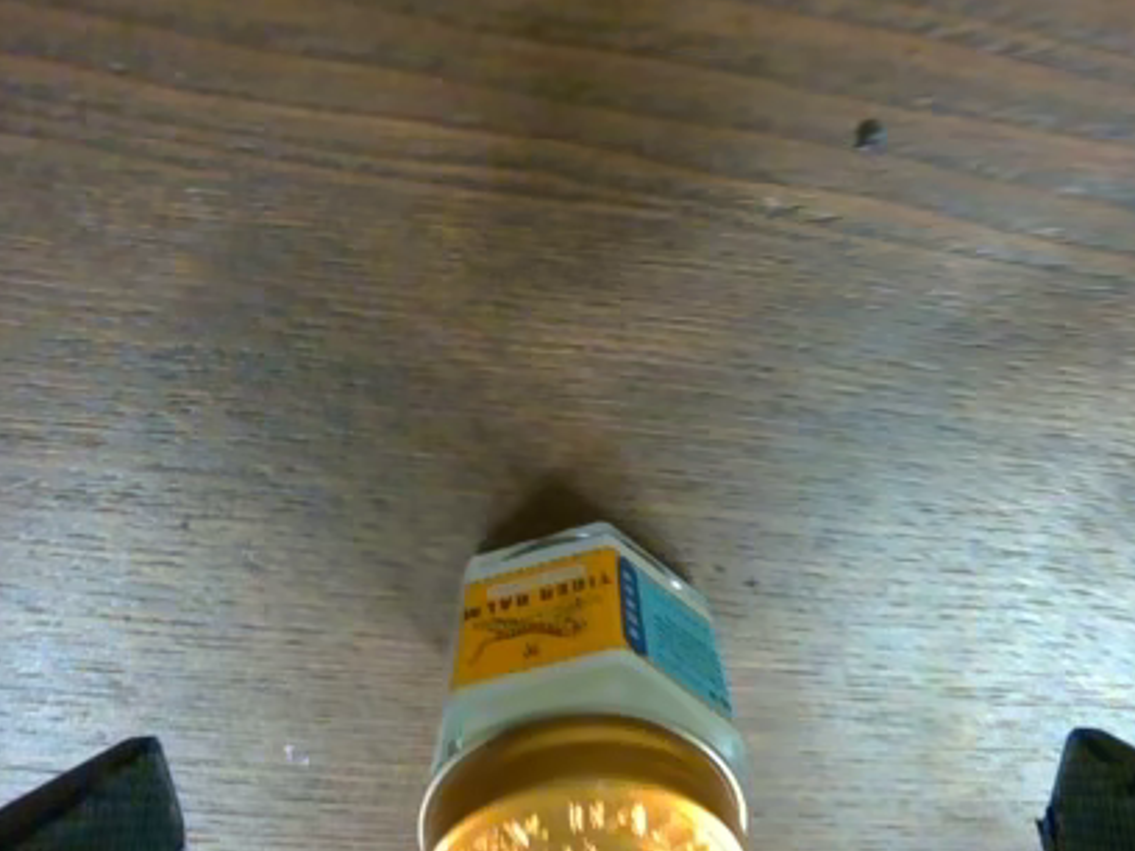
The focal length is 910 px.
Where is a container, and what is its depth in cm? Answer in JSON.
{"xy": [585, 819], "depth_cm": 9.8}
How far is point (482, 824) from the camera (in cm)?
9.7
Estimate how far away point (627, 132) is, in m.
0.114
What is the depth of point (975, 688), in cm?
16.3
